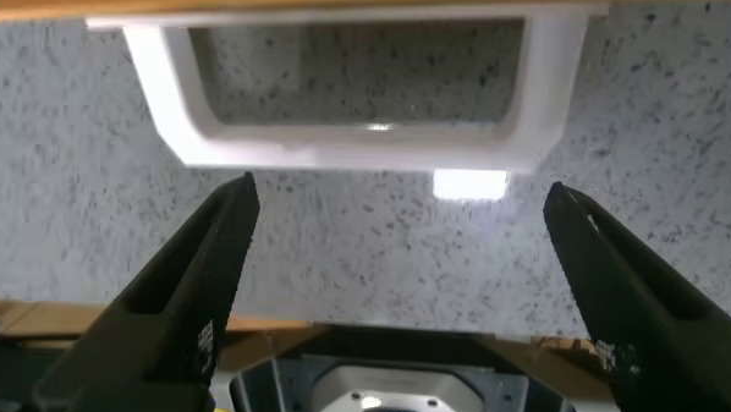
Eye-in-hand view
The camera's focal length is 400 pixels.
Of the spot at (157, 111) and the spot at (70, 285), the camera is closer to the spot at (157, 111).
Given the spot at (679, 100) and the spot at (547, 281), the farther one from the lens is the spot at (547, 281).
In this photo, of the spot at (522, 69) and the spot at (108, 62), the more distant one is the spot at (108, 62).
From the look of it, the spot at (383, 257) is 0.205 metres from the camera.
In the real scene, the spot at (522, 69) and the spot at (108, 62) are separated by 0.172 metres, point to point.
Measured in 3D, the distance from the spot at (157, 111) to the spot at (679, 100) is 0.197 metres.
Taking depth into account, the spot at (383, 257) and the spot at (70, 285) are 0.204 metres apart.
